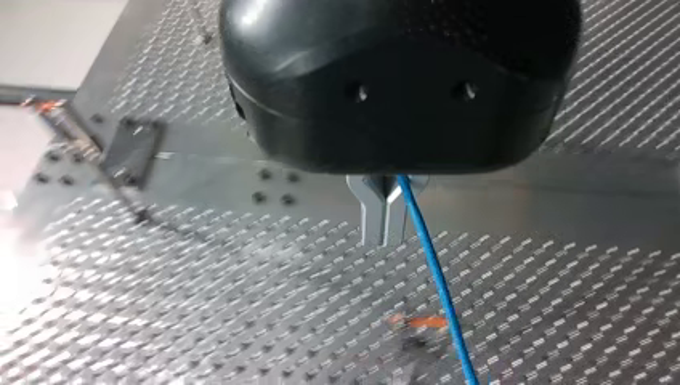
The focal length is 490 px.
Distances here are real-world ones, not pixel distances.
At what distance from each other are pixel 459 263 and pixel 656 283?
0.584ft

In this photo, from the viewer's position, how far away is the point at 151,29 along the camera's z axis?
66.7cm

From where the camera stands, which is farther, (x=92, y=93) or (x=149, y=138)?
(x=92, y=93)

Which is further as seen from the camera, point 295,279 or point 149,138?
point 149,138

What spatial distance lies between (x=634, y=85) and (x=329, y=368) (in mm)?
491

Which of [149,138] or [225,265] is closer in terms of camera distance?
[225,265]

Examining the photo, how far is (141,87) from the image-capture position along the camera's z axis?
606 millimetres

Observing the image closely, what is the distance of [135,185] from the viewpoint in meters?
0.522

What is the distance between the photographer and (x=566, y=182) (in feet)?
1.689

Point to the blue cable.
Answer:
(440, 289)

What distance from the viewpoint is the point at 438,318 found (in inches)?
17.10

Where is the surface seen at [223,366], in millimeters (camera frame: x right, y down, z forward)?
(-104, 136, 419)

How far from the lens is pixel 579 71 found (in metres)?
0.606

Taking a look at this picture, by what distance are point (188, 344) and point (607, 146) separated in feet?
1.569

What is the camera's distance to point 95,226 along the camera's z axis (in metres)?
0.498

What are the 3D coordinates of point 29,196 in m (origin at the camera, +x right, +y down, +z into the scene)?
(-0.336, -0.012, 0.521)

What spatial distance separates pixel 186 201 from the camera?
51.3 centimetres

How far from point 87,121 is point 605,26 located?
2.193ft
